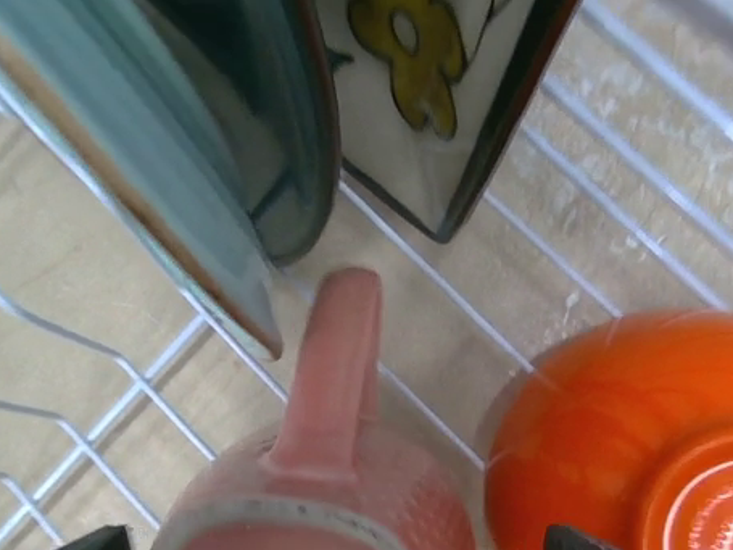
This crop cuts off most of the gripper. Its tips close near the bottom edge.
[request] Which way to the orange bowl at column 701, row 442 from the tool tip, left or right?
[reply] Right.
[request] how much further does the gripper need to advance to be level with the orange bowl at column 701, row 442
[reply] 14 millimetres.
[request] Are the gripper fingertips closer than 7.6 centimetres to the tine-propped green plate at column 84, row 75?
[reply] No.
